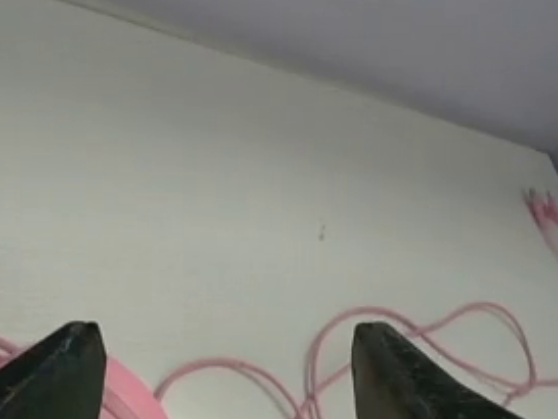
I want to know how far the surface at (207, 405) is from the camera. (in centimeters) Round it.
52
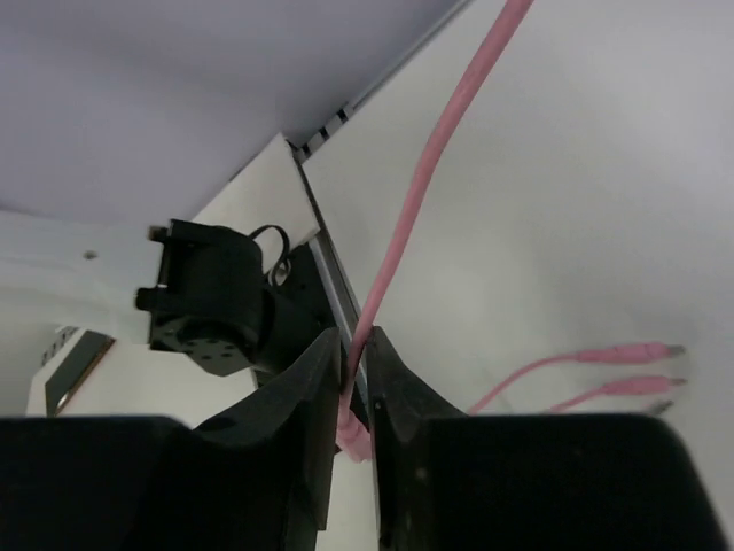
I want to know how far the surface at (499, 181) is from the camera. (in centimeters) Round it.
34
